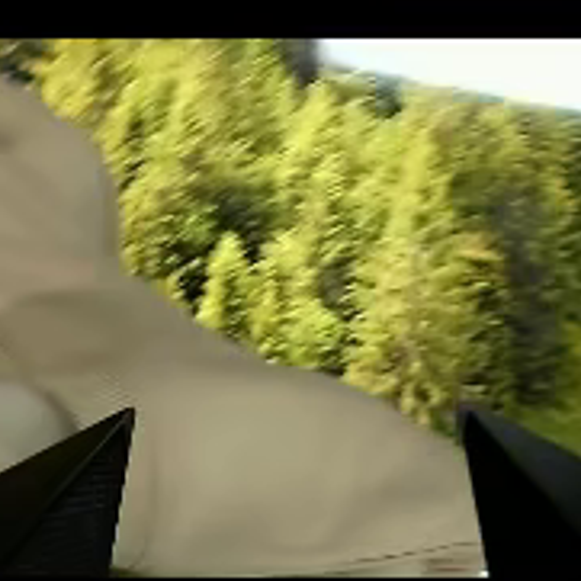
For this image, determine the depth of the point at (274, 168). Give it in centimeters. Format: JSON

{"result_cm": 41.0}

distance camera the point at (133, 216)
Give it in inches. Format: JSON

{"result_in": 15.8}

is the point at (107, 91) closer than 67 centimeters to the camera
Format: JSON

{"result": true}

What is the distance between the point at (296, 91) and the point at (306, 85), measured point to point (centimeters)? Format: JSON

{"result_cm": 0.7}

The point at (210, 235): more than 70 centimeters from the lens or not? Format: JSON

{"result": false}

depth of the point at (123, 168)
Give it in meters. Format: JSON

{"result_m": 0.401}

